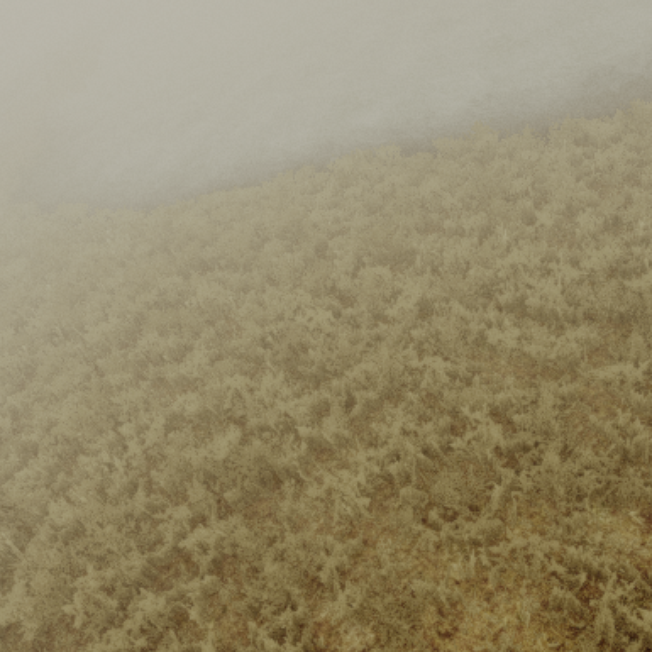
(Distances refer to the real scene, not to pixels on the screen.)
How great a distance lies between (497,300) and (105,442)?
5804 mm

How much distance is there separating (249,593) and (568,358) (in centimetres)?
430

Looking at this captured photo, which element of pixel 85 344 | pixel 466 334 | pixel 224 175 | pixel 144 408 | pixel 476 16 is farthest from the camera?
pixel 476 16

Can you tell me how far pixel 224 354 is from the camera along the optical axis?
847 centimetres

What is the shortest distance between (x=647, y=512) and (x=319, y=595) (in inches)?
125

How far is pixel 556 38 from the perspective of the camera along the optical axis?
51.0 feet

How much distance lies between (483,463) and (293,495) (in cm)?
214

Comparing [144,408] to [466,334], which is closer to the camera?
[466,334]

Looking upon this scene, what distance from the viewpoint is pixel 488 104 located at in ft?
43.5

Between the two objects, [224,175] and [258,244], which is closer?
[258,244]

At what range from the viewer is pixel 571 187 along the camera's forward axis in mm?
8781

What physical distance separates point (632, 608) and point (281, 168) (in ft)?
39.1

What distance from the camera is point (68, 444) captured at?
7.84 metres

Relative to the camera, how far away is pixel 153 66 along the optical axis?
32198mm

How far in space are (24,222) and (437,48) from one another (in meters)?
14.4

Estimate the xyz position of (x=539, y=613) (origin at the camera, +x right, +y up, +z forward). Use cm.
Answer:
(181, -243, 471)

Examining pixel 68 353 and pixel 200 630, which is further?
pixel 68 353

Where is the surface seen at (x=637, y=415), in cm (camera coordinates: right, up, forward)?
(330, -94, 579)

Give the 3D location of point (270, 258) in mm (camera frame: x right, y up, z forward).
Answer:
(-1019, 1250, 9783)

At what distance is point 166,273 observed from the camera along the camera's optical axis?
1013 centimetres

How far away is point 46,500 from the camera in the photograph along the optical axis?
708 centimetres

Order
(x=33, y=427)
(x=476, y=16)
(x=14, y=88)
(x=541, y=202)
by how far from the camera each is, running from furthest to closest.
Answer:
(x=14, y=88), (x=476, y=16), (x=541, y=202), (x=33, y=427)

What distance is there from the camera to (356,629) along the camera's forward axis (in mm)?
5044
